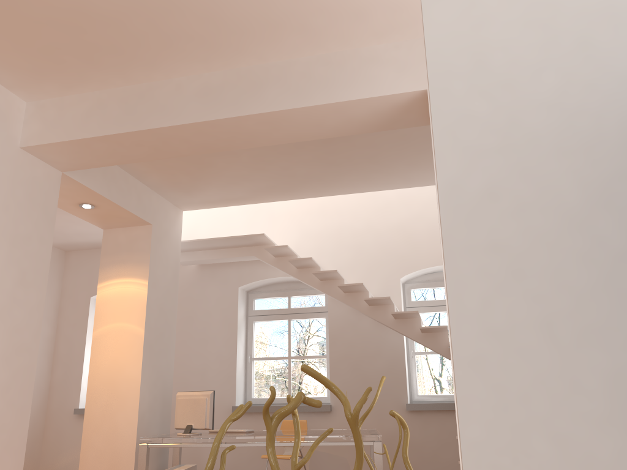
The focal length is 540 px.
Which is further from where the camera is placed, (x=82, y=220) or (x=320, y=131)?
(x=82, y=220)

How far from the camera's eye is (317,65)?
3.82 m

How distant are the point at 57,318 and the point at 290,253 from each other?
408cm

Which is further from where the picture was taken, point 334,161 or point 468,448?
point 334,161

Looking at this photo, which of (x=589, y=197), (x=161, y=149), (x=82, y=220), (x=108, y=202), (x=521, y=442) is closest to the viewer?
(x=521, y=442)

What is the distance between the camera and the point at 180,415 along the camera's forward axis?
557 centimetres

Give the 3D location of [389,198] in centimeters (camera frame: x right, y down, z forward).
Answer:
(107, -51, 759)

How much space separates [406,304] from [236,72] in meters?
4.48

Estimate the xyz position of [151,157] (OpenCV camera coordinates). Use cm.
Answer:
(-134, -64, 448)

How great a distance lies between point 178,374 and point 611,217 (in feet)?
24.7

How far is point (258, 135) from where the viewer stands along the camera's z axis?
4.14 metres

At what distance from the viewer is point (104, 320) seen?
595 cm

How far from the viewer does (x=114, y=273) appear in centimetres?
609

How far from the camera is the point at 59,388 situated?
799 cm

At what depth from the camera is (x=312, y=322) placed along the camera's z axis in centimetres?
951

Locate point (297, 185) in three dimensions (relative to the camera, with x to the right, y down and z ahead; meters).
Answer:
(-0.18, -0.56, 6.16)

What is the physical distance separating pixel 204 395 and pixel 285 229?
299 centimetres

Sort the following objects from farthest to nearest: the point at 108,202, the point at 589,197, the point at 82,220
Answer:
the point at 82,220, the point at 108,202, the point at 589,197

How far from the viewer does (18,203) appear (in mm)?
4205

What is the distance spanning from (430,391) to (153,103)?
6.59 meters

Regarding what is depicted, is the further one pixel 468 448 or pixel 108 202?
pixel 108 202

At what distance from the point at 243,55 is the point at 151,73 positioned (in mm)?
732

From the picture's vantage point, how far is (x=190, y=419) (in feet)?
18.0
